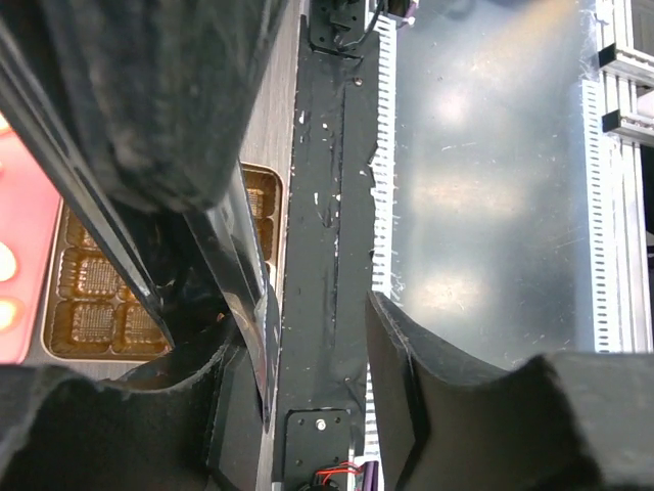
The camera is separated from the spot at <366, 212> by 47.3 cm.
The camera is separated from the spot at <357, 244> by 46.4 cm.
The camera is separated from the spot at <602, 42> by 66.5 cm.
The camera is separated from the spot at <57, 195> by 36.4 cm.
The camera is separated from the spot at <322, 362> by 43.4 cm.
